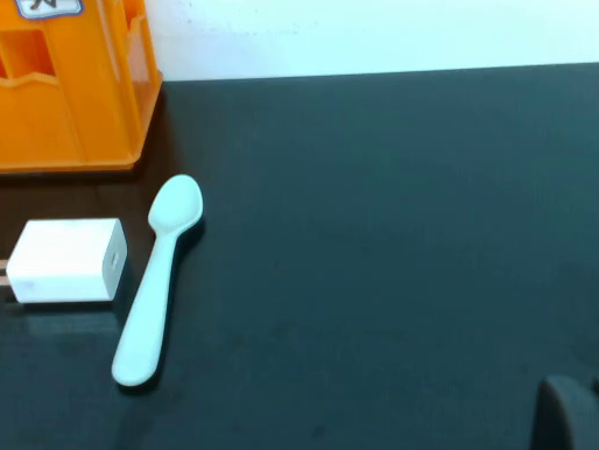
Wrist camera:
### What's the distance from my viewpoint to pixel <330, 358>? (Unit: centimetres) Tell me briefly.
Relative to the camera, pixel <330, 358> sits at a depth of 37.3 centimetres.

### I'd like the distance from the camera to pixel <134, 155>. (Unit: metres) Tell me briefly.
The range from the camera to pixel <134, 155> is 0.504 metres.

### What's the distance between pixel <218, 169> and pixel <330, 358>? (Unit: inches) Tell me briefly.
The direct distance between pixel <218, 169> and pixel <330, 358> works out to 7.5 inches.

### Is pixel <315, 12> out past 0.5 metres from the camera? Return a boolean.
True

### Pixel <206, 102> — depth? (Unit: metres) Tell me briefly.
Seen from the camera, pixel <206, 102> lies at a depth of 0.585 metres.

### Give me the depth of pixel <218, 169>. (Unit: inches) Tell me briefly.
From the lens, pixel <218, 169> is about 20.1 inches away.

